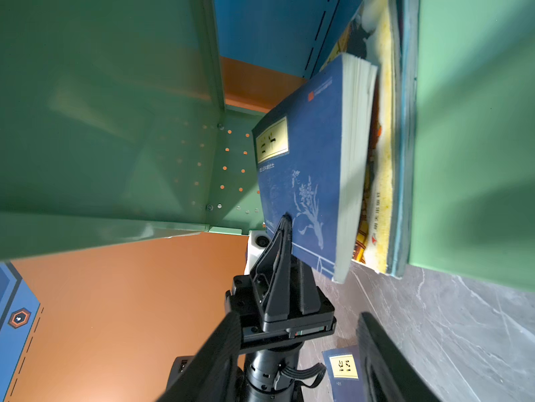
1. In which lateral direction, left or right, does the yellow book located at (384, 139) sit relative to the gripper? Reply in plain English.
Right, no doubt.
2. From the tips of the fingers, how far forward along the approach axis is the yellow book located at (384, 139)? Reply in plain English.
It's 7.8 centimetres.
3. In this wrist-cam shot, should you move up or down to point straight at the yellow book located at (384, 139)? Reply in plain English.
Camera frame says up.
